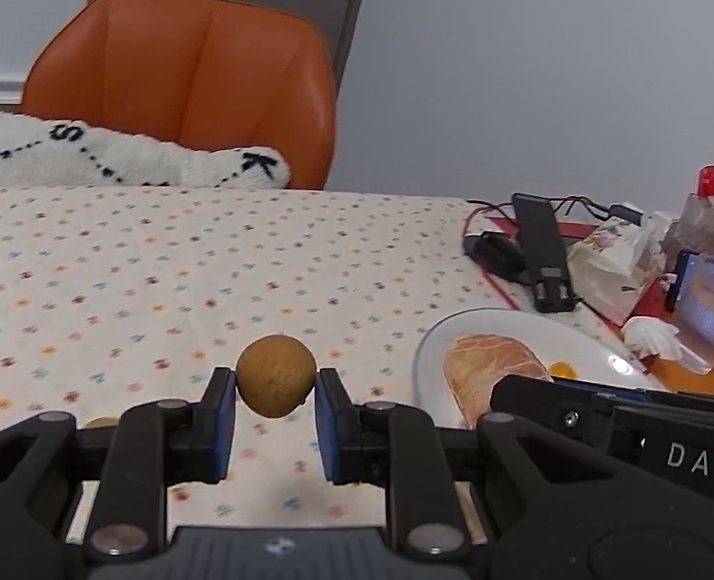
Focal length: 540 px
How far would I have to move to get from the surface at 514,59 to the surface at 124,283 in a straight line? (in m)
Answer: 1.111 meters or so.
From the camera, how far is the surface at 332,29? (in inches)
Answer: The surface at 332,29 sits about 65.9 inches away.
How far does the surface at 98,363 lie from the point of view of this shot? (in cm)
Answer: The camera is 27.2 centimeters from the surface at 98,363.
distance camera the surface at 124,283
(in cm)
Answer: 34.0 centimeters, roughly.
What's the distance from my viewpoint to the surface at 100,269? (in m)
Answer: About 0.344 meters.
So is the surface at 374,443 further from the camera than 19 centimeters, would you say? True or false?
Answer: False
